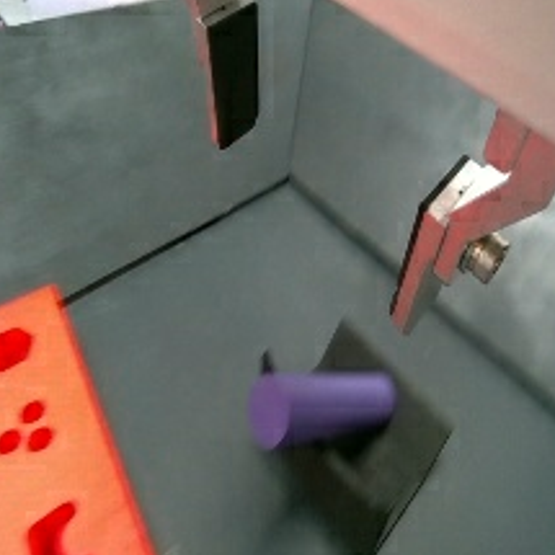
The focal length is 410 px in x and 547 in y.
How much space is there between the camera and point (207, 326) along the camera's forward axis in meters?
0.41

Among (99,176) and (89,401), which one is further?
(99,176)

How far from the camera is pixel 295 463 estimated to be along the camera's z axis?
0.32m

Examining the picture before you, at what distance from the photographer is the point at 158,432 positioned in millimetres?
343

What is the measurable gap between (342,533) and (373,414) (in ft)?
0.23

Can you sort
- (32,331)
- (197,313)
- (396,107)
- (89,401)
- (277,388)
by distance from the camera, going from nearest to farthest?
(277,388)
(89,401)
(32,331)
(197,313)
(396,107)

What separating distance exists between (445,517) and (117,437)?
0.893 ft

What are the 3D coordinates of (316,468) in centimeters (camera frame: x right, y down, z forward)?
(2.8, 10.5, 29.3)

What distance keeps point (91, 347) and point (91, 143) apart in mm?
164

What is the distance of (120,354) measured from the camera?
38.6 centimetres

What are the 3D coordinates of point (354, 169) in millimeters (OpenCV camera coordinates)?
(100, -105, 521)

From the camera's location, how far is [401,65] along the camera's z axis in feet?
1.68

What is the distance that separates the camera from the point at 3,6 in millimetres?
521

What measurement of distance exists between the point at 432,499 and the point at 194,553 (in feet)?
0.62

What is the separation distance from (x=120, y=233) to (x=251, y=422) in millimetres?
274

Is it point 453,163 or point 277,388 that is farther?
point 453,163

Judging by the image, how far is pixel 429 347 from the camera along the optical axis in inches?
16.45

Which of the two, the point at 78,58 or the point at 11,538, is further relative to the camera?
the point at 78,58

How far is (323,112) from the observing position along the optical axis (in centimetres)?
55.9

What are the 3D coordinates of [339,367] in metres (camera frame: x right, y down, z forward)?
(0.058, 0.063, 0.376)

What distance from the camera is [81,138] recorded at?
0.43m

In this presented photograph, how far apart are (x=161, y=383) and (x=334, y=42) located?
0.42 m

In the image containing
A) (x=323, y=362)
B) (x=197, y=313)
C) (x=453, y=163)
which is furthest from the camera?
(x=453, y=163)
